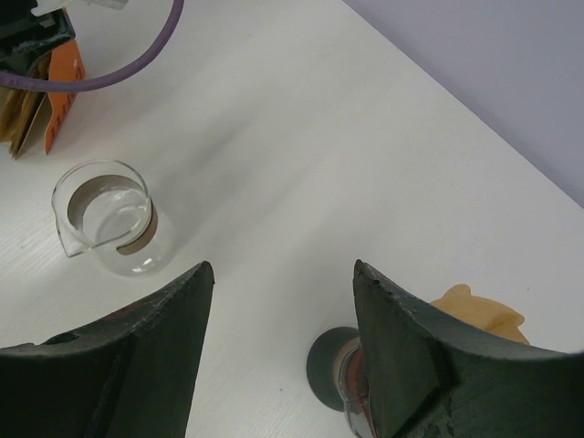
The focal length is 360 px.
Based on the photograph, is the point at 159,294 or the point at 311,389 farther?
the point at 311,389

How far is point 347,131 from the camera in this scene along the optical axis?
505 mm

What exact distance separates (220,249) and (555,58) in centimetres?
47.6

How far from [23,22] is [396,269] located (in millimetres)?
439

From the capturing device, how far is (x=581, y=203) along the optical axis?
0.552 meters

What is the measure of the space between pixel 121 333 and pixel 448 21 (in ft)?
1.887

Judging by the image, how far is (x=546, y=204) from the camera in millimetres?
537

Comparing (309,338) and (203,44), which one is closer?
(309,338)

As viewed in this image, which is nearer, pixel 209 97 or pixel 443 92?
pixel 209 97

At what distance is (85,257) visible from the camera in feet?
1.278

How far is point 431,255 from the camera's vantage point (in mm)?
474

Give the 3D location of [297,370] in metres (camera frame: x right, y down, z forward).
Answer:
(0.007, 0.166, 0.398)

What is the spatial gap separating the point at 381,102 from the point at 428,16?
13.4 centimetres

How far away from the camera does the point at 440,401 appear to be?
0.066 m

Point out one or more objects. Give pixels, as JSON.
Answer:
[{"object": "dripper", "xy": [330, 364]}]

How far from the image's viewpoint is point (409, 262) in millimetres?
464

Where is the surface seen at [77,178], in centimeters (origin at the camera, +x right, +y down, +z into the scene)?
(-17.9, -3.6, 29.5)

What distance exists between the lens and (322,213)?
0.461m
